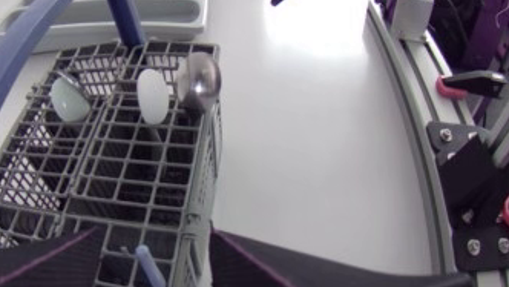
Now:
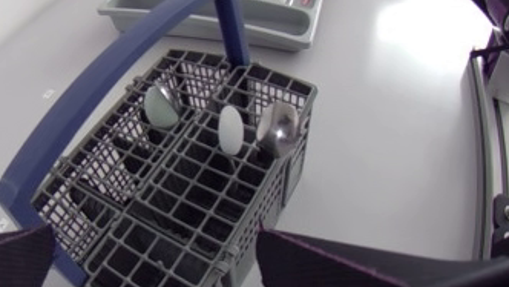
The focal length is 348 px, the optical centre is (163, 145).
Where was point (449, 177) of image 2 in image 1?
[372, 120]
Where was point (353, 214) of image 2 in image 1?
[286, 174]
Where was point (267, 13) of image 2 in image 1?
[156, 8]
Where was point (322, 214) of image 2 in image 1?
[255, 182]
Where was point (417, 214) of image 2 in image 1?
[350, 160]
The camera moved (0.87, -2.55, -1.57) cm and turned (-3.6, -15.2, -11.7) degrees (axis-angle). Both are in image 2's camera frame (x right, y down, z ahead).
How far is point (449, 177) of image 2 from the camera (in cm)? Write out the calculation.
Match in image 1: (372, 120)
Lens distortion: too large to triangulate
Depth by eye ~ 29.1 cm
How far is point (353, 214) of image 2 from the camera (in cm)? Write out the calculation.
Match in image 1: (286, 174)
Lens distortion: too large to triangulate
Depth by eye ~ 30.3 cm
